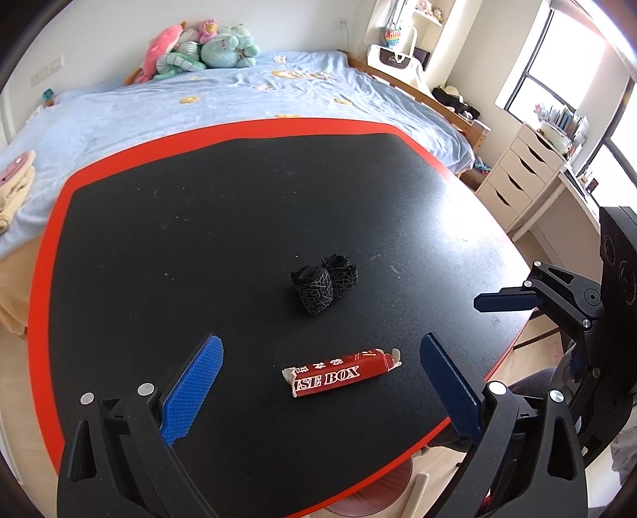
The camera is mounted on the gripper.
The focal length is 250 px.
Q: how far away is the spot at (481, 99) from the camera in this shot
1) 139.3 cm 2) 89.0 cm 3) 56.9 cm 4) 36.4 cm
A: 1
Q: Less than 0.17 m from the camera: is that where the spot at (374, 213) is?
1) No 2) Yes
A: 1
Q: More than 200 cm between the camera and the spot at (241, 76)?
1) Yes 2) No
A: 2
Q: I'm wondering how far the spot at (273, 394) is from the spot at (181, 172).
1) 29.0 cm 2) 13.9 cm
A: 1
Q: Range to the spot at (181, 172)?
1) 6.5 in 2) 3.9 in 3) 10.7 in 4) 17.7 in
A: 3
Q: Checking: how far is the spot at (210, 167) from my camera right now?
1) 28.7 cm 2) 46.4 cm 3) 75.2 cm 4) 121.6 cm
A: 1
